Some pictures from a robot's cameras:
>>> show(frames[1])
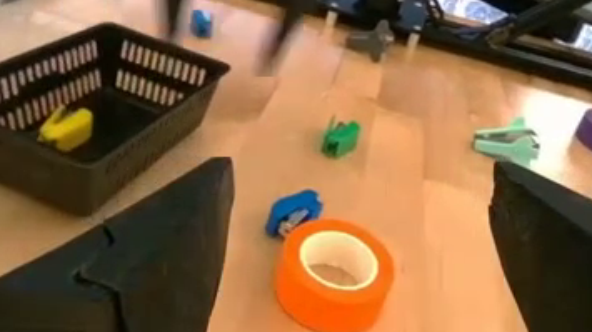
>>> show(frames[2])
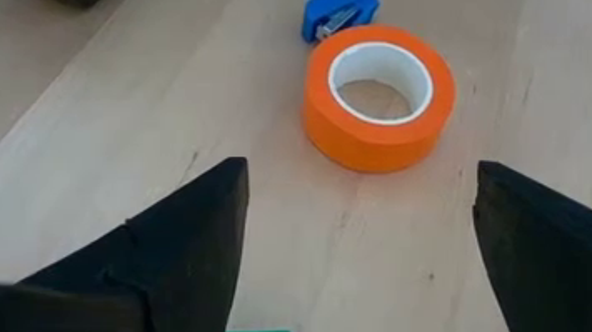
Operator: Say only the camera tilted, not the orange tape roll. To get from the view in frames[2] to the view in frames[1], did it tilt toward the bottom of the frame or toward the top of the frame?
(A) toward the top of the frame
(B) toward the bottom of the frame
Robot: A
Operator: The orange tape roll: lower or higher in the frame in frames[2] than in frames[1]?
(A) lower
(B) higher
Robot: B
